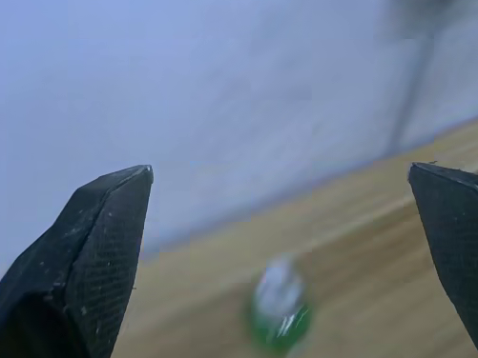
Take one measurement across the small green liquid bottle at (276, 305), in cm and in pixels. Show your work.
Real size ~ 4.9 cm
Edges: (254, 294), (310, 323)
Size in the image = sqrt((310 - 254)**2 + (323 - 294)**2) = 63 px
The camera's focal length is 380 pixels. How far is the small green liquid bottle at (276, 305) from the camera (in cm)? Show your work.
Depth = focal length * real size / size in the image = 380 * 4.9 / 63 = 29.6 cm
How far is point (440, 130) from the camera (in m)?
0.458
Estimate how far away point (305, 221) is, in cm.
37.1
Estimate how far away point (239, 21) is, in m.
0.273
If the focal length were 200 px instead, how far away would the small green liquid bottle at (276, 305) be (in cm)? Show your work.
Depth = focal length * real size / size in the image = 200 * 4.9 / 63 = 15.6 cm
